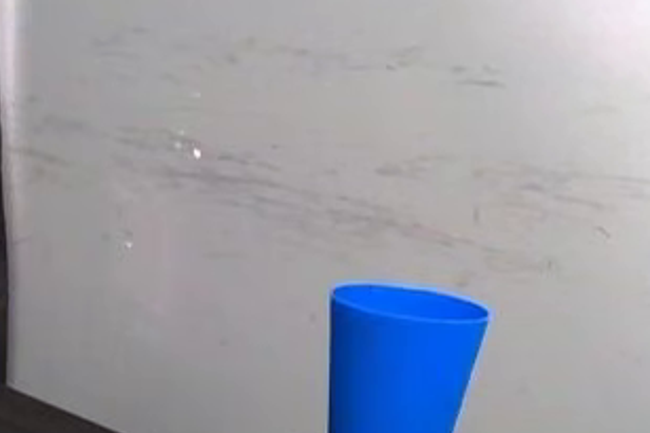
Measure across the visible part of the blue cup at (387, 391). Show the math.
Real span ≈ 5.2 cm
Endpoints: (329, 373), (458, 413)
Span in pixels = √((458 − 329)² + (413 − 373)²) = 135 px
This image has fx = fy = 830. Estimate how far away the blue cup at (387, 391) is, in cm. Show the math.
Distance from the camera = focal length × real span ÷ span in pixels = 830 × 5.2 ÷ 135 = 32.0 cm
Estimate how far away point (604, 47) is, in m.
0.633
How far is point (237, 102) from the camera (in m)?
0.843
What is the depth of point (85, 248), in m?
1.010
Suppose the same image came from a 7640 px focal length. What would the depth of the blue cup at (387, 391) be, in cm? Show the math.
Distance from the camera = focal length × real span ÷ span in pixels = 7640 × 5.2 ÷ 135 = 294.3 cm
